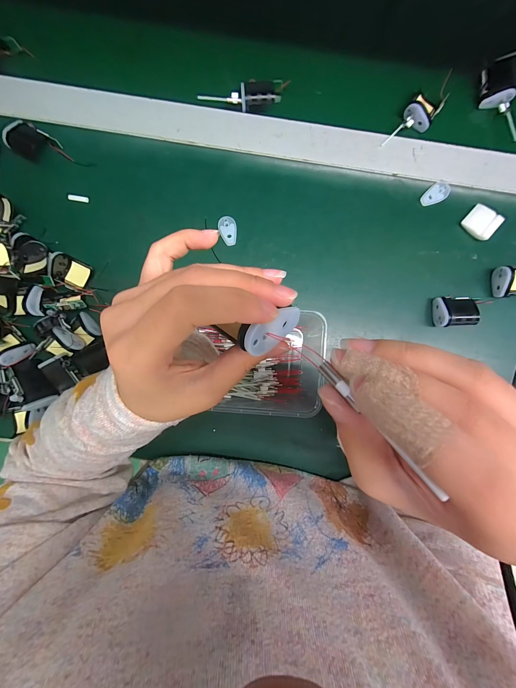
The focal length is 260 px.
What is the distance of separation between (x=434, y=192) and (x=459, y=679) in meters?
0.428

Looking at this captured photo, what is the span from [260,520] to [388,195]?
392 millimetres

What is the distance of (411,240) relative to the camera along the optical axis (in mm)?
329

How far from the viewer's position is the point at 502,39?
1.042 ft

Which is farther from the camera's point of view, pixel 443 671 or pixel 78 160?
pixel 78 160

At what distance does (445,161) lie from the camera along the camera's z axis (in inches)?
12.79

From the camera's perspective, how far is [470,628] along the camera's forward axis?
15.8 centimetres

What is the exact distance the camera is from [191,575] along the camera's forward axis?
0.182 m

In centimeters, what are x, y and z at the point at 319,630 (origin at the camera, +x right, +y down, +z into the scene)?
(3.7, 17.0, 15.5)

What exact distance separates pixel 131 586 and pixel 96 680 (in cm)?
4.1

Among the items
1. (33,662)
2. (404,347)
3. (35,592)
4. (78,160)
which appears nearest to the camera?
(404,347)

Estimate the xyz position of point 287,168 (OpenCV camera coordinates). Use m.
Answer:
(0.037, -0.222, 0.330)

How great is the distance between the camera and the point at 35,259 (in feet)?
1.027

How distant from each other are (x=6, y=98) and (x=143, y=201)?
211mm

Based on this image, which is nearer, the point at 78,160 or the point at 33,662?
the point at 33,662

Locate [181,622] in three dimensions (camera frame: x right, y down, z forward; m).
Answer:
(-0.046, 0.166, 0.155)

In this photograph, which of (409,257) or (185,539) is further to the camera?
(409,257)

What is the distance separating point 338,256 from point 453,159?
188 mm

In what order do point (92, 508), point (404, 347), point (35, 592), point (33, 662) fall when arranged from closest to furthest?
point (404, 347) → point (33, 662) → point (35, 592) → point (92, 508)

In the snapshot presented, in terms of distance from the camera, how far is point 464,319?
30.5 cm

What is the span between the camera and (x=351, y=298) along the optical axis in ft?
1.077

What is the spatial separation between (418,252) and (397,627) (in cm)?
35.5

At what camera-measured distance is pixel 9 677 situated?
0.133m
